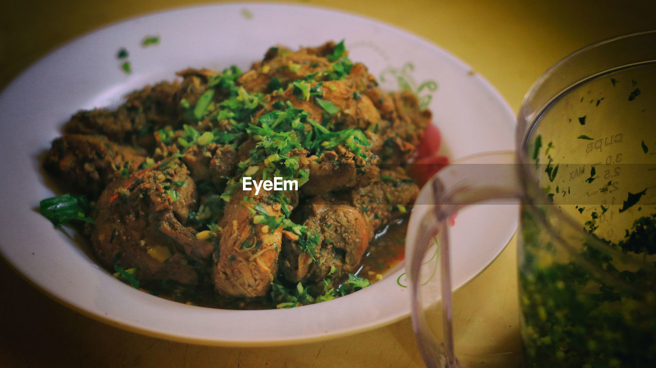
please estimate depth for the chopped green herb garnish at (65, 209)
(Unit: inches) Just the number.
13.0
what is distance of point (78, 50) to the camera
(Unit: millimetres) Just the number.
405
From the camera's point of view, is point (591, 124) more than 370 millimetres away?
Nope
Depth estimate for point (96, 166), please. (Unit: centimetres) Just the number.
34.8
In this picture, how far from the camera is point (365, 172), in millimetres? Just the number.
328
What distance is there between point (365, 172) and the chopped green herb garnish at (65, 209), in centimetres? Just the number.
14.8
